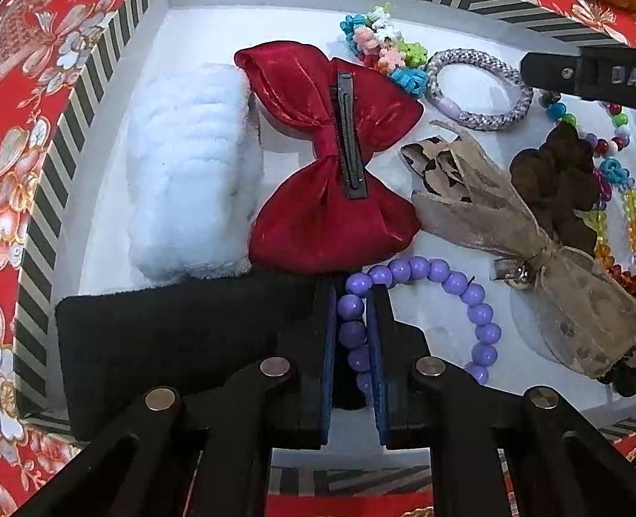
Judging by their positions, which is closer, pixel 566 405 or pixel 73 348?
pixel 566 405

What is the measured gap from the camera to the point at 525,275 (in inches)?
5.37

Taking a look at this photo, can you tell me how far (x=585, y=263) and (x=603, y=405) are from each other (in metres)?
0.093

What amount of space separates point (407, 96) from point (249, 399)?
0.466 ft

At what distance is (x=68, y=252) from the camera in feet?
0.427

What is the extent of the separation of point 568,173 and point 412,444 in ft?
0.465

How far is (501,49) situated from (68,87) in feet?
0.855

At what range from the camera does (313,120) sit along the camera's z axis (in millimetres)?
136

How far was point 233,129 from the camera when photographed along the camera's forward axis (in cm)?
11.7

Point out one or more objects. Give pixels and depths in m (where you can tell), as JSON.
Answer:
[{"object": "purple bead bracelet", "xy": [464, 297]}, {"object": "red bow clip", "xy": [334, 164], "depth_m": 0.131}, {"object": "brown scrunchie", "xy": [557, 176], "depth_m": 0.143}, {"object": "white fluffy band", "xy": [190, 176]}, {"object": "striped-rim box", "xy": [69, 128], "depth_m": 0.123}, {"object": "colourful knotted tie", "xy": [383, 46]}]

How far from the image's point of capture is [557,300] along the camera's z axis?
0.400ft

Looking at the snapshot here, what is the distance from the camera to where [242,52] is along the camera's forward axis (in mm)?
129

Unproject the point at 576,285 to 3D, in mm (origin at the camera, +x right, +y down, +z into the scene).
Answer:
(97, 14, 117)

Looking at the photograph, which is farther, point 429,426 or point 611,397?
point 611,397

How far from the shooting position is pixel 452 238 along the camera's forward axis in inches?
5.69

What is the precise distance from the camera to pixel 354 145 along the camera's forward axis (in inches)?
5.20

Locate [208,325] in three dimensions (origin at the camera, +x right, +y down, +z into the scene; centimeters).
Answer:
(-3.4, 2.2, 11.3)

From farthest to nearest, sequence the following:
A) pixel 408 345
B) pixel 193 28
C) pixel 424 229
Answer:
pixel 193 28 > pixel 424 229 > pixel 408 345
